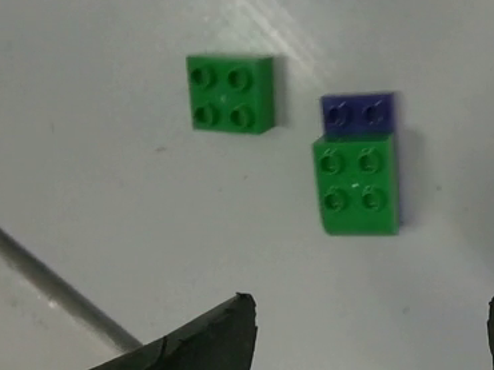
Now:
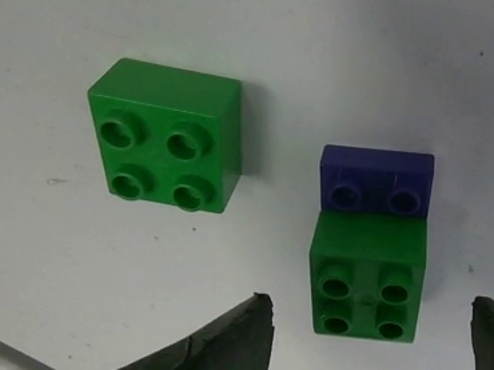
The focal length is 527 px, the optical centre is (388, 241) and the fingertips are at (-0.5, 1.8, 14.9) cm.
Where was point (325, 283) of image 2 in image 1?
[323, 159]
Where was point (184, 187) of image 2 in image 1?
[236, 110]
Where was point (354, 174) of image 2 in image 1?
[341, 101]
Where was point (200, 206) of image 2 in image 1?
[246, 125]
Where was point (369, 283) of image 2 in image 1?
[353, 155]
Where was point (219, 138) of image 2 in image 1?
[257, 80]
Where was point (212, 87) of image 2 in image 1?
[255, 56]
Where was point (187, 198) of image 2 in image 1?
[238, 117]
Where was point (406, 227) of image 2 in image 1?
[377, 132]
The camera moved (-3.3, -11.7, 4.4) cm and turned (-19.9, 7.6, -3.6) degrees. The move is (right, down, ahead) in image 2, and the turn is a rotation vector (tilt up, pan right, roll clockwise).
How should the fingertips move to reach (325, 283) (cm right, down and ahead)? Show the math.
In image 1: (323, 159)
Lens distortion: small
Without the rotation = (323, 159) rotated by (19.9, -7.6, 3.6) degrees = (249, -61)
Parallax in y = -61 − 283 = -344 px
Pixels from centre = -61 − 241 = -302 px
Depth = (focal length × move down − pixels from centre × move ahead) ÷ parallax = (527 × (-11.7) − (-302) × 4.4) ÷ (-344) = (-6165.9 − (-1328.8)) ÷ (-344) = -4837.1 ÷ (-344) = 14.1 cm
Right of the camera = (x − centre x) × depth ÷ focal length = (325 − 388) × 14.1 ÷ 527 = -1.7 cm
Down from the camera = (y − centre y) × depth ÷ focal length = (283 − 241) × 14.1 ÷ 527 = 1.1 cm
Offset = (right, down, depth) − fingertips = (-1.7, 1.1, 14.1) − (-0.5, 1.8, 14.9) = (-1.2, -0.7, -0.8) cm
Between the fingers? maybe
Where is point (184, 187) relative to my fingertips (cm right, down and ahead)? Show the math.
In image 1: (236, 110)
Lens distortion: small
Without the rotation = (236, 110) rotated by (19.9, -7.6, 3.6) degrees = (138, -142)
Parallax in y = -142 − 187 = -329 px
Pixels from centre = -142 − 241 = -383 px
Depth = (focal length × move down − pixels from centre × move ahead) ÷ parallax = (527 × (-11.7) − (-383) × 4.4) ÷ (-329) = (-6165.9 − (-1685.2)) ÷ (-329) = -4480.7 ÷ (-329) = 13.6 cm
Right of the camera = (x − centre x) × depth ÷ focal length = (184 − 388) × 13.6 ÷ 527 = -5.3 cm
Down from the camera = (y − centre y) × depth ÷ focal length = (187 − 241) × 13.6 ÷ 527 = -1.4 cm
Offset = (right, down, depth) − fingertips = (-5.3, -1.4, 13.6) − (-0.5, 1.8, 14.9) = (-4.8, -3.2, -1.3) cm
Between the fingers? no
